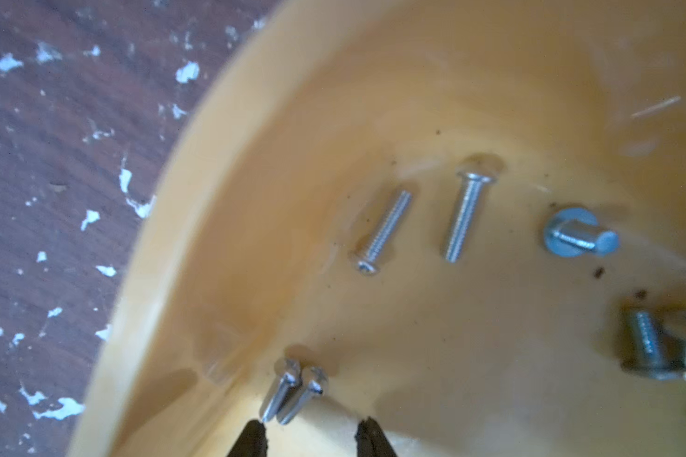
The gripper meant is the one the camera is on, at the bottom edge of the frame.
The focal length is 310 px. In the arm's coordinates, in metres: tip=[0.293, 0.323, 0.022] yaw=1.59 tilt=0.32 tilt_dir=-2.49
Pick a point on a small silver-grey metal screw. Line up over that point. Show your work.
Small silver-grey metal screw: pixel (363, 257)
Going straight down, the gripper lands at: (313, 421)
Gap right in the picture ≈ 0.014 m
Gap up in the picture ≈ 0.053 m
Picture right, in the arm's axes = (cos(yaw), sin(yaw)) = (cos(1.59), sin(1.59)) = (-0.019, 1.000)
Picture up, in the arm's axes = (-sin(yaw), cos(yaw)) = (-1.000, -0.019)
Move = gap right * picture right + gap up * picture up = 0.014 * (-0.019, 1.000) + 0.053 * (-1.000, -0.019) = (-0.053, 0.013) m
Goal = tip + move = (0.293, 0.323) + (-0.053, 0.013) = (0.240, 0.336) m
Length of the move = sqrt((-0.053)^2 + 0.013^2) = 0.055 m
Lined up to begin with (within 0.02 m)? 0.055 >= 0.02, so no
